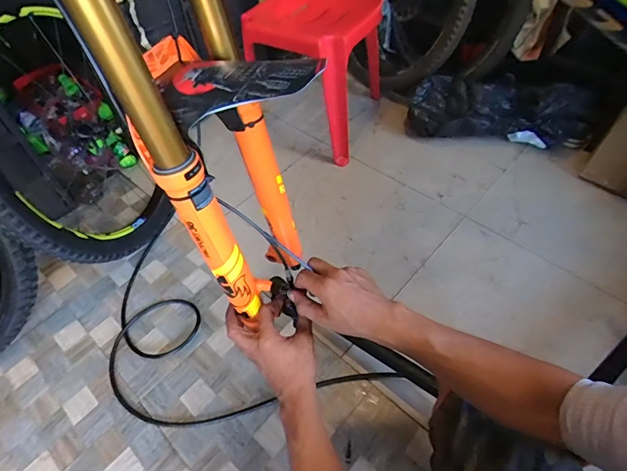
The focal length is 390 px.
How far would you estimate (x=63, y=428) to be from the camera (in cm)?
91.2

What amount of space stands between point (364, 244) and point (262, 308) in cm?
66.8

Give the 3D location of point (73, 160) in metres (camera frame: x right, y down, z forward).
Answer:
(-0.817, -0.256, 1.329)

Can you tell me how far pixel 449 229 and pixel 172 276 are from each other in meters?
0.840

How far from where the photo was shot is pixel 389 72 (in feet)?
5.387

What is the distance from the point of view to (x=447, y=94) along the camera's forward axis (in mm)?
1411

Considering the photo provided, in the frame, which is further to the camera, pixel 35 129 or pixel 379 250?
pixel 35 129

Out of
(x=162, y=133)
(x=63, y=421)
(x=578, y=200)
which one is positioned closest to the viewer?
(x=162, y=133)

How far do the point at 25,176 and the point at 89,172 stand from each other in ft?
0.628

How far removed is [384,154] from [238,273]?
1045mm

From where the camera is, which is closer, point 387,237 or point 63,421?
point 63,421

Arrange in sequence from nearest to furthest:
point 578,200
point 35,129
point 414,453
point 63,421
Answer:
point 414,453 < point 63,421 < point 578,200 < point 35,129

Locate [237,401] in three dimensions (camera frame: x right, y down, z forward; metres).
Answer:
(-0.179, 0.389, 0.916)

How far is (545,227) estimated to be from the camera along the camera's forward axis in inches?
45.72

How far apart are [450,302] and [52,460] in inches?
40.57

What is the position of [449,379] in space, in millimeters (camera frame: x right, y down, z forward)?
(164, 174, 473)

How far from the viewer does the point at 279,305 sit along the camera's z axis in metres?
0.564

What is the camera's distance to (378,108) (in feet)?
5.455

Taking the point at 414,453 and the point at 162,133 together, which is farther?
the point at 414,453

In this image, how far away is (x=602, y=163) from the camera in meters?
1.214

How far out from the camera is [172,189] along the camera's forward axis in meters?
0.403

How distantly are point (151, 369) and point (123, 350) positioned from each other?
0.106 meters

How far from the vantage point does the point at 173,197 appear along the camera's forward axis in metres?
0.411
